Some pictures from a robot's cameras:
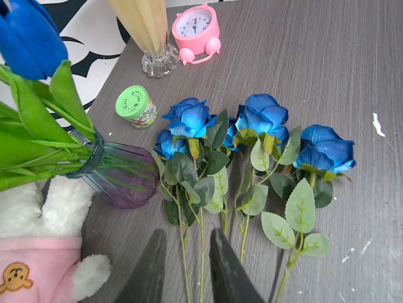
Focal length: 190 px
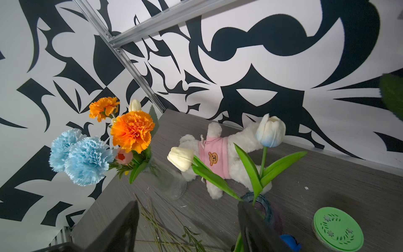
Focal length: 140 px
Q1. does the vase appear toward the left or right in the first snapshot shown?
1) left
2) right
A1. 1) left

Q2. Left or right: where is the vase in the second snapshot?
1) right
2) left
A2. 1) right

